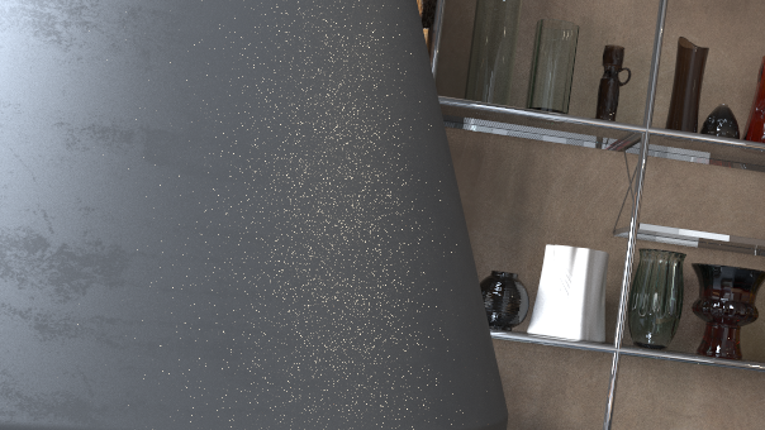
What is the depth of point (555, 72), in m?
2.917
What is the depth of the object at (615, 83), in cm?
297.7
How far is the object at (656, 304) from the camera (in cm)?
301.6
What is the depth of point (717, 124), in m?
2.961
